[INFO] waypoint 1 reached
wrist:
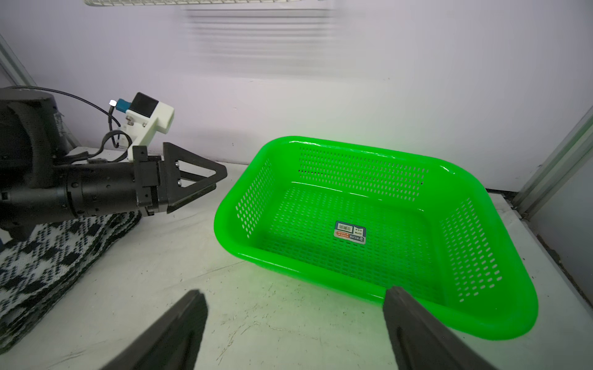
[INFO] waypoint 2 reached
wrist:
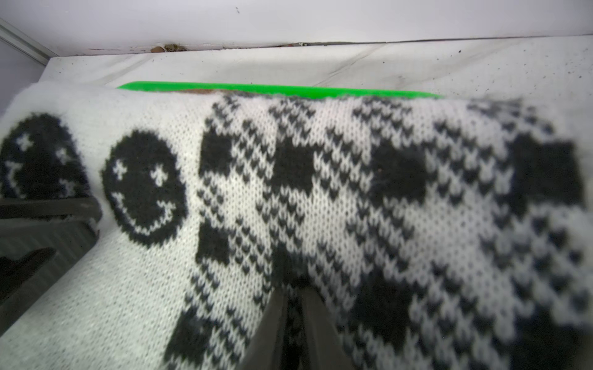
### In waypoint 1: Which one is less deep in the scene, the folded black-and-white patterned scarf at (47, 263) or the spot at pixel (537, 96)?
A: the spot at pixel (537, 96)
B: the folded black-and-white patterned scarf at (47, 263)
B

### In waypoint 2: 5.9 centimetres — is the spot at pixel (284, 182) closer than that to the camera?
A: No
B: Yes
A

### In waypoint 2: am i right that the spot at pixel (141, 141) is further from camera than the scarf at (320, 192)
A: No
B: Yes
B

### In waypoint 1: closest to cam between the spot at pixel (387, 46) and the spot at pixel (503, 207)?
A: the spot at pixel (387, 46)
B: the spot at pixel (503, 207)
A

